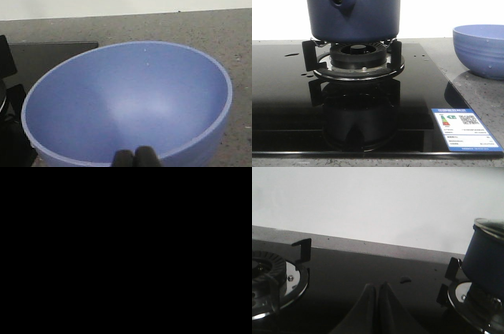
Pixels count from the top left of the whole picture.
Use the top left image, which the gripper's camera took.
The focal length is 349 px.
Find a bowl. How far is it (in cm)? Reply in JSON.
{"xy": [127, 113], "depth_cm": 31.8}
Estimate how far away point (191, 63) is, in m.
0.29
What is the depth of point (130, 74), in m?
0.32
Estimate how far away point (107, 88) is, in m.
0.32
